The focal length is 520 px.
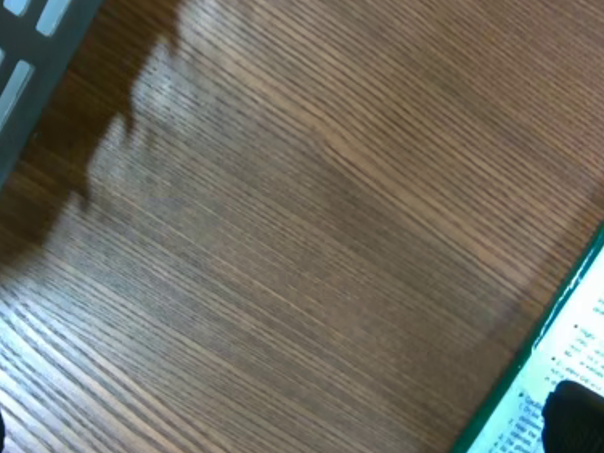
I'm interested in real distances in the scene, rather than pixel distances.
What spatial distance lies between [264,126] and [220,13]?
0.05m

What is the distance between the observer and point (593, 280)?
0.20 metres

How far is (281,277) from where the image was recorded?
0.21 meters

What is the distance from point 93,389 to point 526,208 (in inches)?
7.51

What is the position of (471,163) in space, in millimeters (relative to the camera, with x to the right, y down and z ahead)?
(67, -25, 210)

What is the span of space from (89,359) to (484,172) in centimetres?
17.8

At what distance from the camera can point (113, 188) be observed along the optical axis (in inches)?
8.19

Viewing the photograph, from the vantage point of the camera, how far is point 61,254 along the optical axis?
20.9 cm

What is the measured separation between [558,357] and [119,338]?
0.17 m

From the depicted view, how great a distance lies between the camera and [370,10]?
0.21 meters

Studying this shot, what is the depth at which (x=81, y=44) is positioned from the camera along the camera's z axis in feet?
0.67

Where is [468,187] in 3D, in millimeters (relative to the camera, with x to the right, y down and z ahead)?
(65, -16, 210)

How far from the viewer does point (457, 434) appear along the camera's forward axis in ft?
0.70

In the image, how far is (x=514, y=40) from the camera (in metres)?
0.21

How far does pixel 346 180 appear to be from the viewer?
0.687 ft

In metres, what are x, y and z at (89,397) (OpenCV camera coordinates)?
(-0.089, 0.071, 0.212)

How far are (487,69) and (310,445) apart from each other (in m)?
0.17

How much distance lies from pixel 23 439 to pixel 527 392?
0.676 ft
